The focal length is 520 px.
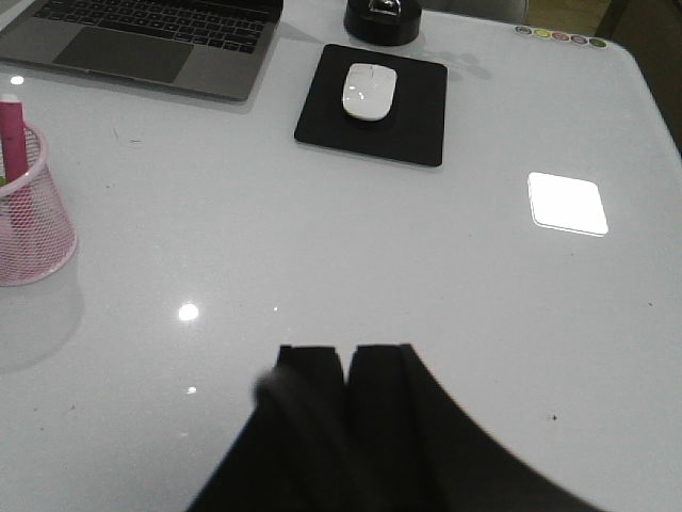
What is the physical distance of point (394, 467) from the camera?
0.269 ft

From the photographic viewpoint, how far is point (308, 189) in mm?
523

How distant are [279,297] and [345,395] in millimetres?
341

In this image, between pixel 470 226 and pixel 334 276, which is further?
pixel 470 226

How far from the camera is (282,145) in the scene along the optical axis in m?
0.561

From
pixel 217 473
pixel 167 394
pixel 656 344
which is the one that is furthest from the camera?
pixel 656 344

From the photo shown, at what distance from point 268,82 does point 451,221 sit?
11.17 inches

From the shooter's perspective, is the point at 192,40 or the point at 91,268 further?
the point at 192,40

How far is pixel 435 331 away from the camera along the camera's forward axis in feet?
1.423

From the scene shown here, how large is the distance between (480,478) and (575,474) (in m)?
0.358

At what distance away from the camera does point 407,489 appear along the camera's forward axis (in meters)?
0.078

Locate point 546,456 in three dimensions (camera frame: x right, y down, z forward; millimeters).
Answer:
(149, 151, 377)

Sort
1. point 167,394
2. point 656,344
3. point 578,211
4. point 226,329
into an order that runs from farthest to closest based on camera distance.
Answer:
1. point 578,211
2. point 656,344
3. point 226,329
4. point 167,394

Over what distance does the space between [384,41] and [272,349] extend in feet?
1.580

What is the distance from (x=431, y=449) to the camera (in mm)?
79

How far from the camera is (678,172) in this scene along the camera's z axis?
0.608 m

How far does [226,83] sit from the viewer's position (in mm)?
606

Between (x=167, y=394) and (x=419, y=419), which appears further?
(x=167, y=394)

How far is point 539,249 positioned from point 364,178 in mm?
184

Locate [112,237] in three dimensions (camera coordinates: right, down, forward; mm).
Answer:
(-196, -5, 458)

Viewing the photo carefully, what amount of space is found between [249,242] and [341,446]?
39.4cm

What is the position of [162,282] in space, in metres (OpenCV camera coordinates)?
(-0.145, 0.032, 0.434)

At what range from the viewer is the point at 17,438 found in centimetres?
34.5
